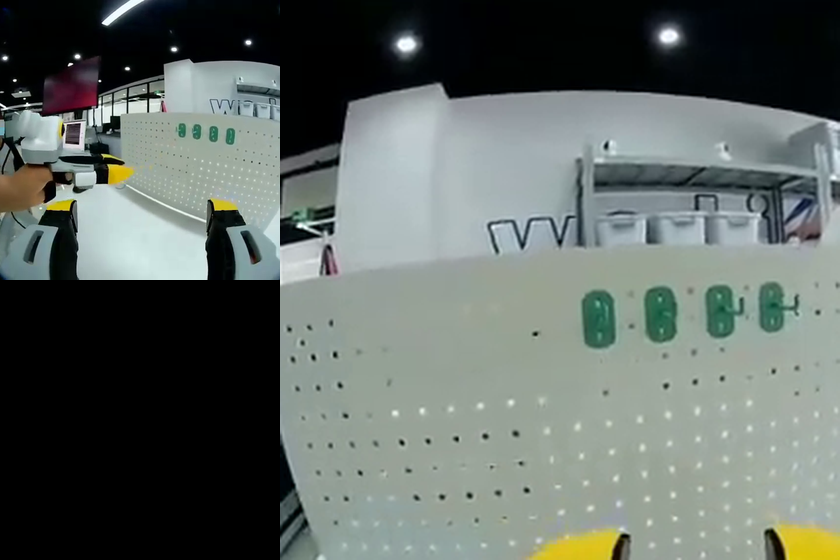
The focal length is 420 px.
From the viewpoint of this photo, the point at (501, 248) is 2.8 m away.
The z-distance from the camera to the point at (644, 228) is 2.3 m.
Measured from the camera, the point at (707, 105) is 2.9 m away.
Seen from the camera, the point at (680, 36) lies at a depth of 2.4 m.
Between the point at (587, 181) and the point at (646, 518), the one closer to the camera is the point at (646, 518).
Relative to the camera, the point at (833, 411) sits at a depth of 0.3 m.
